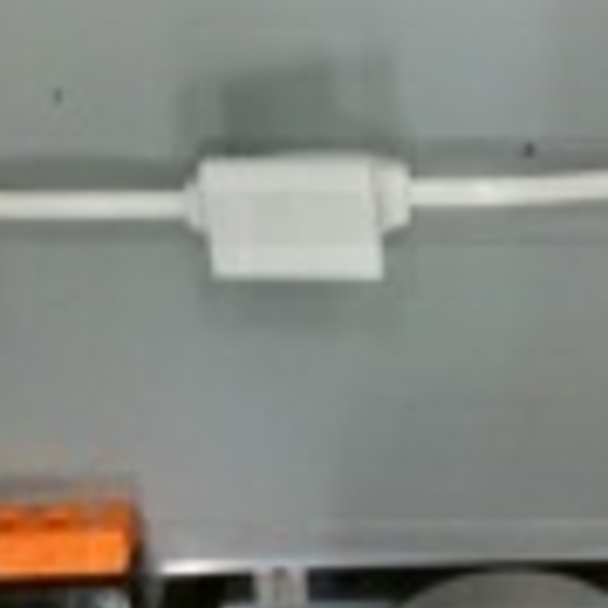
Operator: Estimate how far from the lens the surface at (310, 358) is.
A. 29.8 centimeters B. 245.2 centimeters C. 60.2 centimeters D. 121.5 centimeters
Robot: A.
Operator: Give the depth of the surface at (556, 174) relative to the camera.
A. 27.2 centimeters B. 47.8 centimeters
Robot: A.
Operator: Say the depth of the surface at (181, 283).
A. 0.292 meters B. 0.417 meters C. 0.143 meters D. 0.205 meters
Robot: A.
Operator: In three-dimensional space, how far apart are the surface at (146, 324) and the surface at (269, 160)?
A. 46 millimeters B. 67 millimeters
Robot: B.
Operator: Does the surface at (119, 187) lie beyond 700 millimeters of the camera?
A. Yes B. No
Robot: B.
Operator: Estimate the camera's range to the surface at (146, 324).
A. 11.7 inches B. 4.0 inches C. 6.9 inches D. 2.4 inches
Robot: A.
